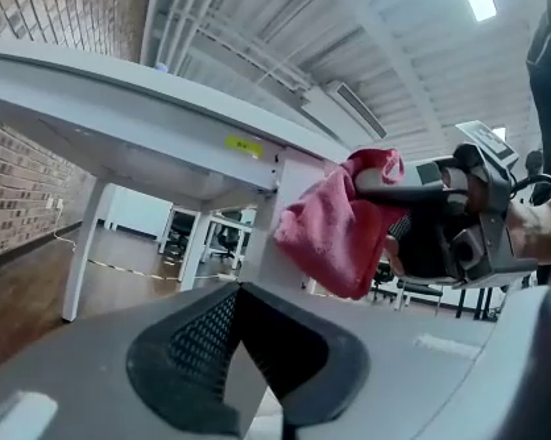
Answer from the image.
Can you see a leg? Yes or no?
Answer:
Yes.
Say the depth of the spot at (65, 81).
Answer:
Approximately 4 inches.
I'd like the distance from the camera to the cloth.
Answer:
Approximately 6 inches.
